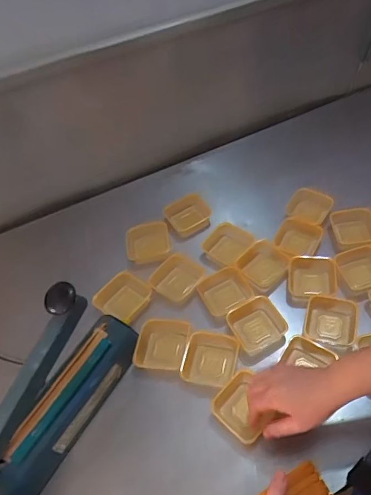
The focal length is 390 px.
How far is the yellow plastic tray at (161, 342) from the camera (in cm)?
69.7
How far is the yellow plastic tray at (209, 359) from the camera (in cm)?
66.3
